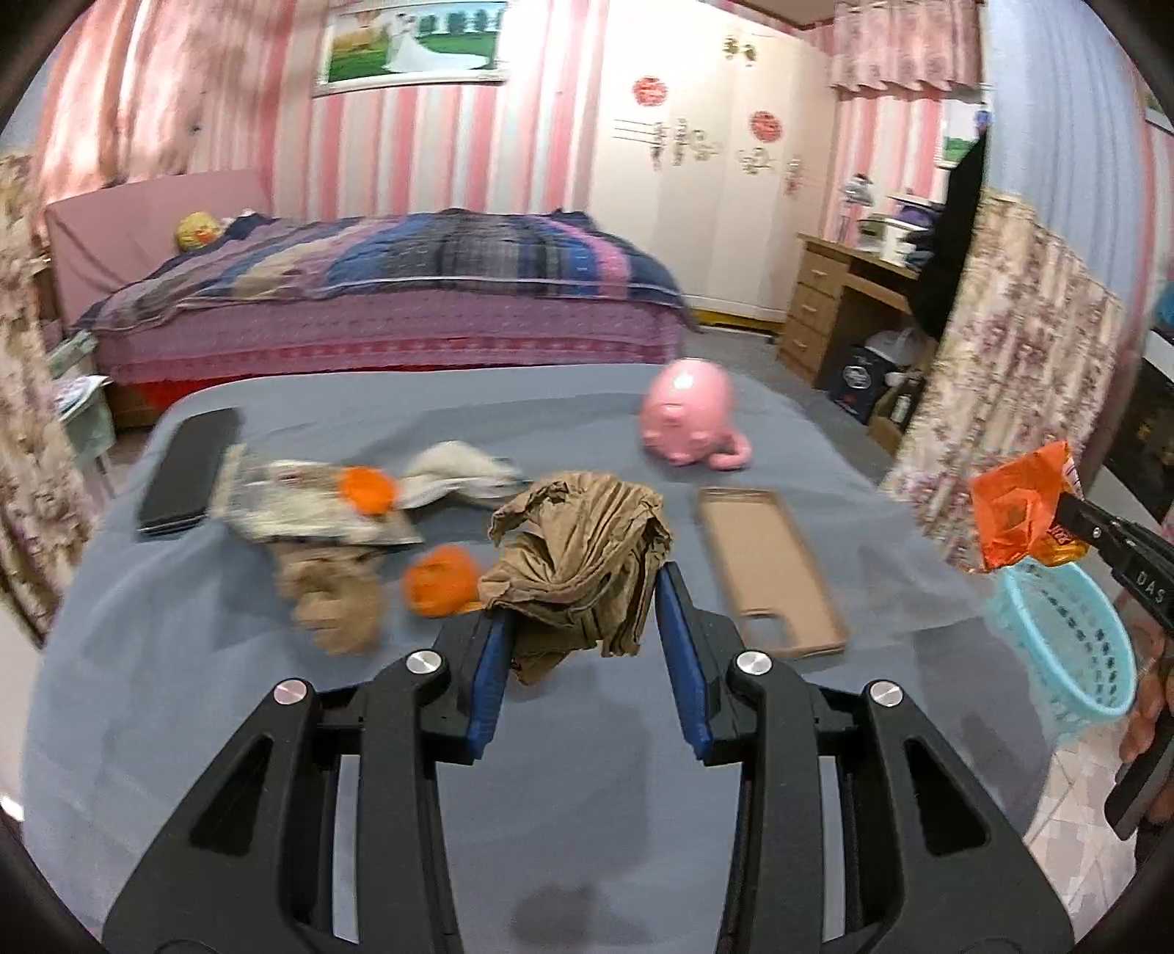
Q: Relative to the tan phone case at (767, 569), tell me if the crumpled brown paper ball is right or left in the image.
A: Left.
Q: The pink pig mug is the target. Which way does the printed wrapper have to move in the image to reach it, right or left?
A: Right.
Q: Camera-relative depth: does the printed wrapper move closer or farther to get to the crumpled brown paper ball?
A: Closer.
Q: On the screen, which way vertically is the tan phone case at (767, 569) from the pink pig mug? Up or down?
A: Down.
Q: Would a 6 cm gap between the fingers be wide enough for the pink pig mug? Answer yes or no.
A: No.
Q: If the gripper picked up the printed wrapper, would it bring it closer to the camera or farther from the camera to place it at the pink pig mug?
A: Farther.
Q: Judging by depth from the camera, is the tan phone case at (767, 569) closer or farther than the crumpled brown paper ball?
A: Farther.
